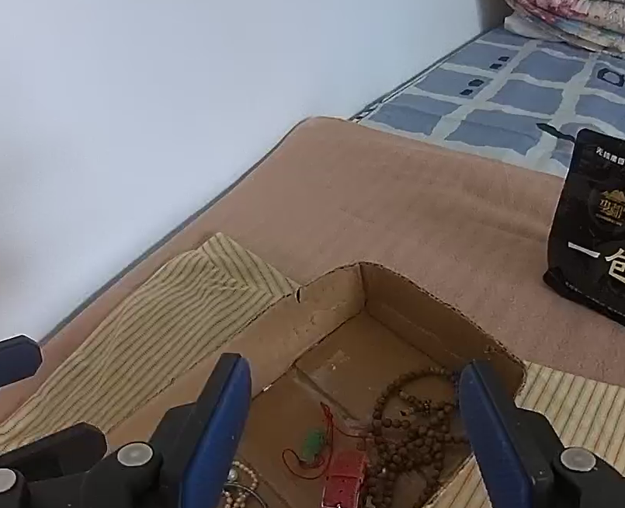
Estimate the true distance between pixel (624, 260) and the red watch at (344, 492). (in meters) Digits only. 0.290
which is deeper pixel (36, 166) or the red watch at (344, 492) pixel (36, 166)
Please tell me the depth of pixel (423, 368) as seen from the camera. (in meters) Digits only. 0.358
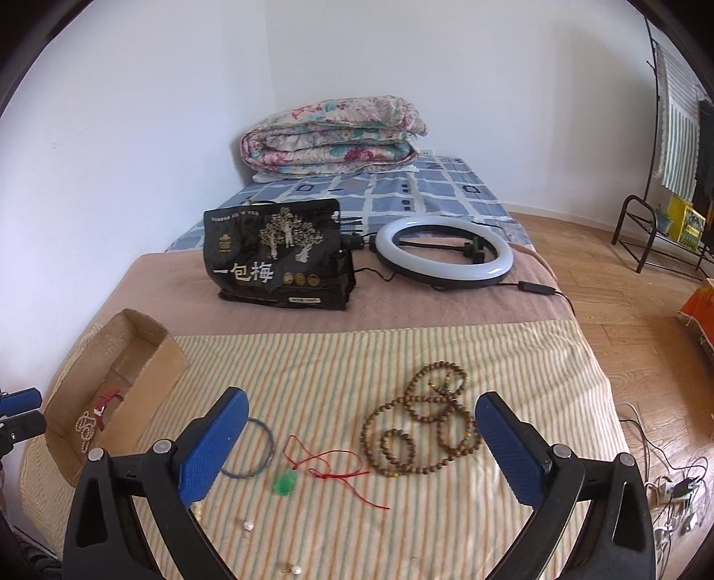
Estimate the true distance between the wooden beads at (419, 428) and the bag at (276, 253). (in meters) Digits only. 0.291
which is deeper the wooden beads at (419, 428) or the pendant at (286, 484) wooden beads
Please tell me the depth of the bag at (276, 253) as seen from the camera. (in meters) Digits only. 0.371
